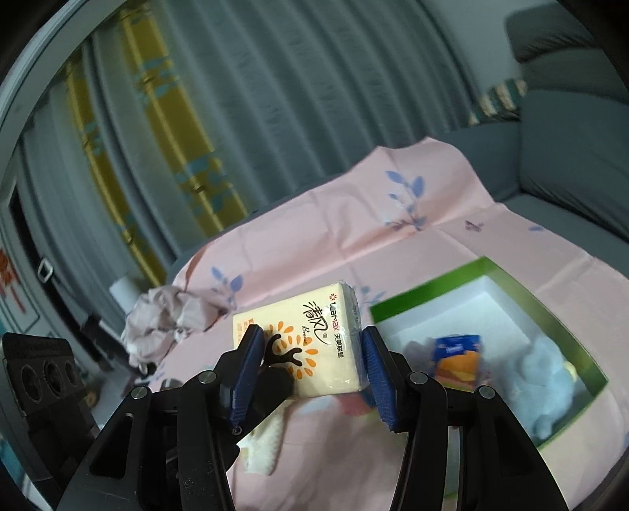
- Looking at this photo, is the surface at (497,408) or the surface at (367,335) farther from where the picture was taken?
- the surface at (367,335)
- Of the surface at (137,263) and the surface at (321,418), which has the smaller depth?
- the surface at (321,418)
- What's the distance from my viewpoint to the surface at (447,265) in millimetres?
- approximately 421 millimetres
